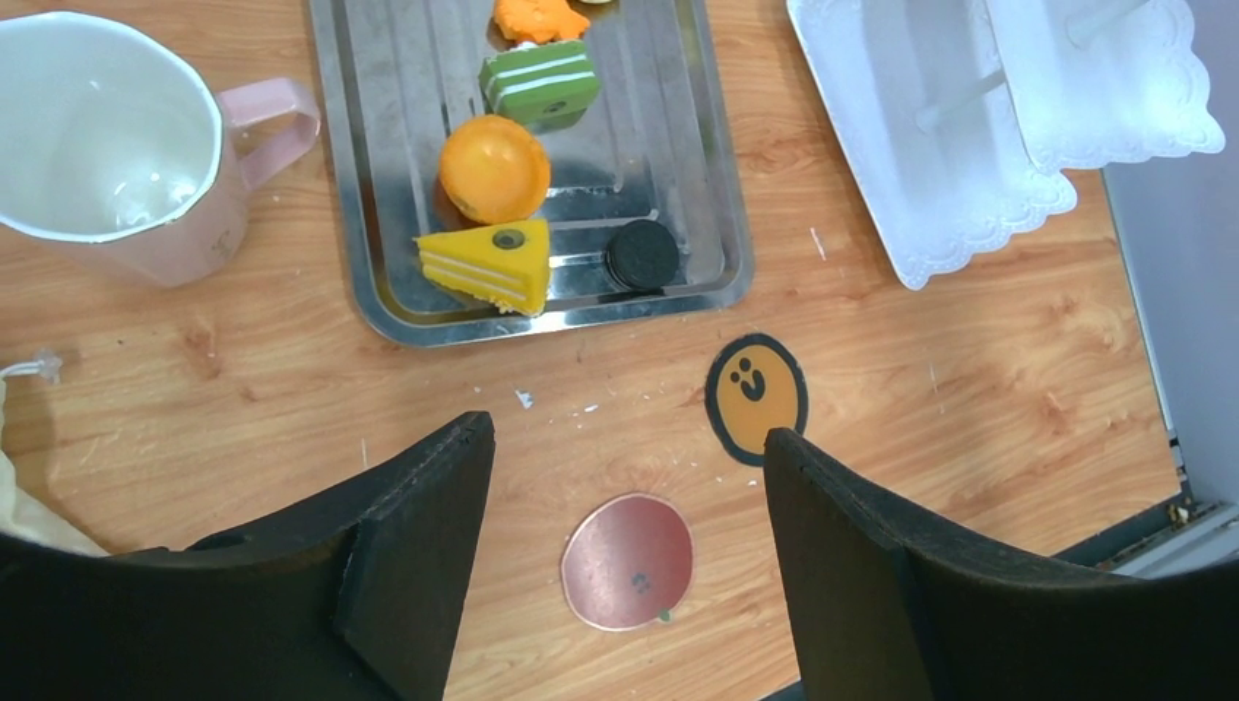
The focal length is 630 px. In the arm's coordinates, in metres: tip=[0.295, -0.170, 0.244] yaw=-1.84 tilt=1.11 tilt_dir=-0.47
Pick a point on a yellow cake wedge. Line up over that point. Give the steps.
Yellow cake wedge: pixel (488, 262)
Spot straight below the gripper: (478, 462)
Error right in the image ≈ -0.009 m
Error up in the image ≈ 0.103 m
Image right, in the arm's axes = (cos(yaw), sin(yaw)) = (cos(-1.84), sin(-1.84)) = (-0.266, -0.964)
Image up, in the arm's axes = (-sin(yaw), cos(yaw)) = (0.964, -0.266)
Move = error right · image right + error up · image up = -0.009 · (-0.266, -0.964) + 0.103 · (0.964, -0.266) = (0.102, -0.019) m
Goal = tip + move = (0.295, -0.170) + (0.102, -0.019) = (0.397, -0.189) m
Distance to move = √(0.102² + (-0.019)²) = 0.104 m
Lined up before the move (within 0.02 m)? 0.104 ≥ 0.02, so no
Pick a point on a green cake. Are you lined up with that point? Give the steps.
Green cake: pixel (539, 79)
Spot straight below the gripper: (478, 462)
Error right in the image ≈ 0.015 m
Error up in the image ≈ 0.222 m
Image right, in the arm's axes = (cos(yaw), sin(yaw)) = (cos(-1.84), sin(-1.84)) = (-0.266, -0.964)
Image up, in the arm's axes = (-sin(yaw), cos(yaw)) = (0.964, -0.266)
Move = error right · image right + error up · image up = 0.015 · (-0.266, -0.964) + 0.222 · (0.964, -0.266) = (0.210, -0.074) m
Goal = tip + move = (0.295, -0.170) + (0.210, -0.074) = (0.505, -0.244) m
Distance to move = √(0.210² + (-0.074)²) = 0.223 m
Lined up (within 0.02 m)? 0.223 ≥ 0.02, so no
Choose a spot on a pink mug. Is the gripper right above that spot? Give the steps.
Pink mug: pixel (126, 181)
Spot straight below the gripper: (478, 462)
Error right in the image ≈ -0.180 m
Error up in the image ≈ 0.127 m
Image right, in the arm's axes = (cos(yaw), sin(yaw)) = (cos(-1.84), sin(-1.84)) = (-0.266, -0.964)
Image up, in the arm's axes = (-sin(yaw), cos(yaw)) = (0.964, -0.266)
Move = error right · image right + error up · image up = -0.180 · (-0.266, -0.964) + 0.127 · (0.964, -0.266) = (0.170, 0.140) m
Goal = tip + move = (0.295, -0.170) + (0.170, 0.140) = (0.465, -0.030) m
Distance to move = √(0.170² + 0.140²) = 0.220 m
Lined up (within 0.02 m)? 0.220 ≥ 0.02, so no
